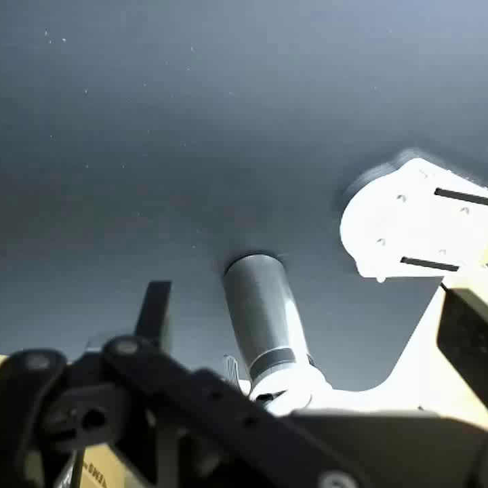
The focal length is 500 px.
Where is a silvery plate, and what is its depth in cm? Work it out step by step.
Position in the image: (409, 228)
Opposite edges: (405, 276), (457, 172)
Apparent span = √((457 − 405)² + (276 − 172)²) = 116 px
Physical span ≈ 16.8 cm
Distance from the camera = focal length × physical span / apparent span = 500 × 16.8 / 116 = 72.4 cm
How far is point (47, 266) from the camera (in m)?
0.705
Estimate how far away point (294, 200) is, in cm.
69.0
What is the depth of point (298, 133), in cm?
64.3
